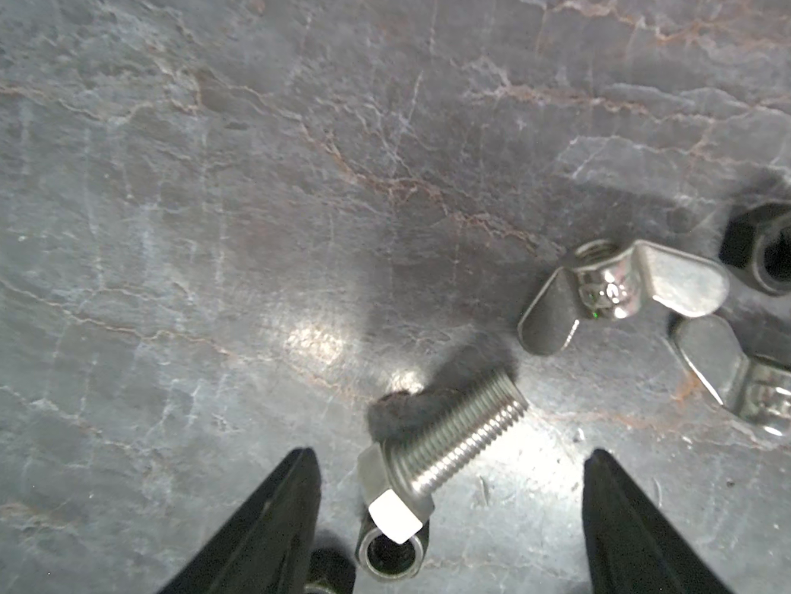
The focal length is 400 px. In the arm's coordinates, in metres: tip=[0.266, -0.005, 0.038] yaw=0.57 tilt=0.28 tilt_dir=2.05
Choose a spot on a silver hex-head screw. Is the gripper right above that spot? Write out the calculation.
Silver hex-head screw: pixel (443, 446)
Spot straight below the gripper: (440, 421)
Offset right in the picture ≈ 0.001 m
Offset up in the picture ≈ -0.006 m
Picture right, in the arm's axes = (cos(yaw), sin(yaw)) = (cos(0.57), sin(0.57)) = (0.842, 0.540)
Picture up, in the arm's axes = (-sin(yaw), cos(yaw)) = (-0.540, 0.842)
Move = offset right · picture right + offset up · picture up = 0.001 · (0.842, 0.540) + (-0.006) · (-0.540, 0.842) = (0.004, -0.005) m
Target = tip + move = (0.266, -0.005) + (0.004, -0.005) = (0.270, -0.010) m
Distance to move = √(0.004² + (-0.005)²) = 0.006 m
Lined up (within 0.02 m)? 0.006 < 0.02, so yes
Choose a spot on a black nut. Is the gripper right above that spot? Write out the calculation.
Black nut: pixel (774, 249)
Spot straight below the gripper: (440, 421)
Offset right in the picture ≈ 0.092 m
Offset up in the picture ≈ 0.047 m
Picture right, in the arm's axes = (cos(yaw), sin(yaw)) = (cos(0.57), sin(0.57)) = (0.842, 0.540)
Picture up, in the arm's axes = (-sin(yaw), cos(yaw)) = (-0.540, 0.842)
Move = offset right · picture right + offset up · picture up = 0.092 · (0.842, 0.540) + 0.047 · (-0.540, 0.842) = (0.052, 0.089) m
Target = tip + move = (0.266, -0.005) + (0.052, 0.089) = (0.318, 0.084) m
Distance to move = √(0.052² + 0.089²) = 0.103 m
Lined up (within 0.02 m)? 0.103 ≥ 0.02, so no
